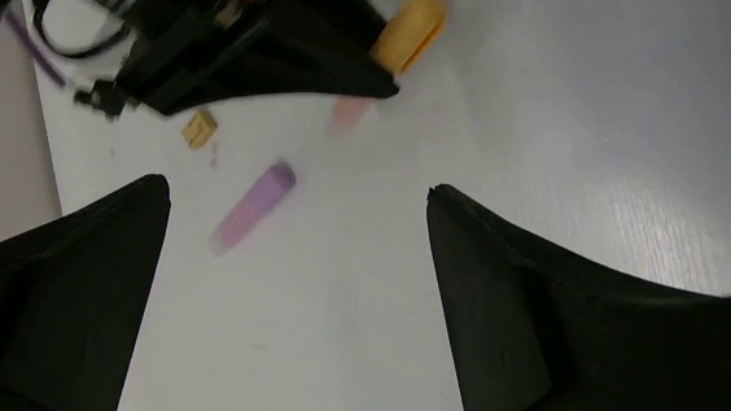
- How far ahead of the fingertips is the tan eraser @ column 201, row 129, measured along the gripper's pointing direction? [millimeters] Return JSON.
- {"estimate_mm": 206}
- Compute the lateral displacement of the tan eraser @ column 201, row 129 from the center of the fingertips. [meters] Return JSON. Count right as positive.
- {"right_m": -0.097}
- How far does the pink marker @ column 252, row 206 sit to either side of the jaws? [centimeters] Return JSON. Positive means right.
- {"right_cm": -4.9}
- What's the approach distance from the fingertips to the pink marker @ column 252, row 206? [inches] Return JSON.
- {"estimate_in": 5.6}
